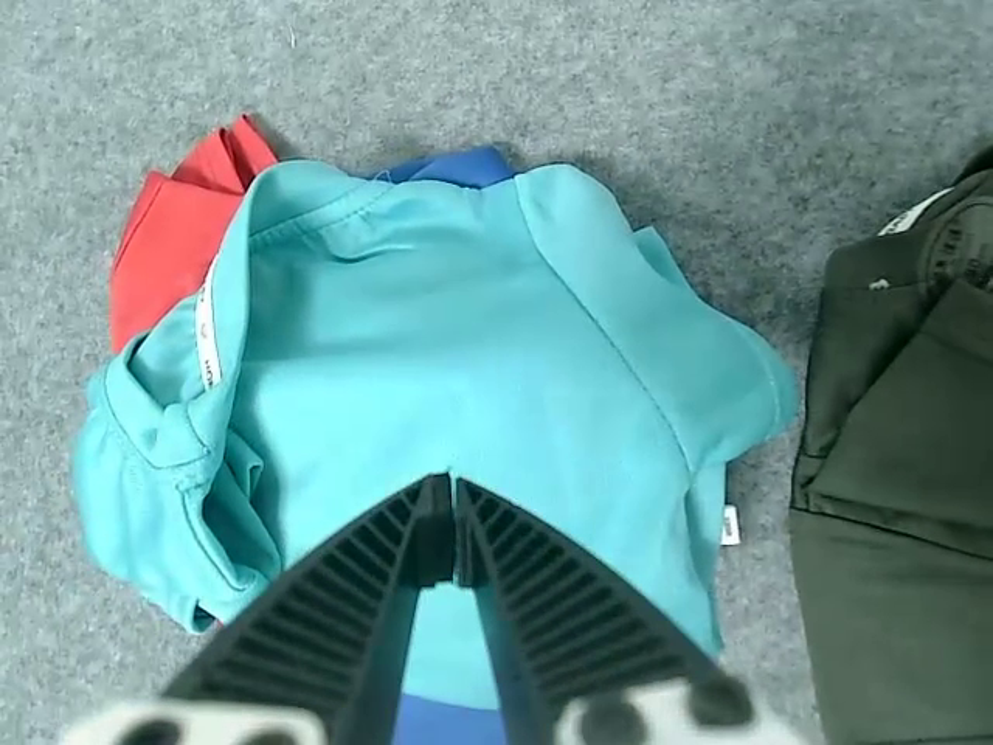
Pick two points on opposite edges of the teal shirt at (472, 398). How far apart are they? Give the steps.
True size ~ 22.5 cm
Edges: (91, 380), (794, 414)
Apparent size = sqrt((794 - 91)**2 + (414 - 380)**2) = 704 px
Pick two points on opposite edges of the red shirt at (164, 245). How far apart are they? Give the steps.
True size ~ 11.5 cm
Edges: (110, 336), (244, 114)
Apparent size = sqrt((244 - 110)**2 + (336 - 114)**2) = 259 px
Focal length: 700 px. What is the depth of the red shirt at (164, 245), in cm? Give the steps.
Depth = focal length * true size / apparent size = 700 * 11.5 / 259 = 31.1 cm
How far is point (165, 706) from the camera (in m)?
0.074
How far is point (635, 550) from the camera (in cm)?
19.3
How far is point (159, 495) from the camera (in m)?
0.205
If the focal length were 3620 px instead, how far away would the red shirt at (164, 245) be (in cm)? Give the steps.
Depth = focal length * true size / apparent size = 3620 * 11.5 / 259 = 160.7 cm
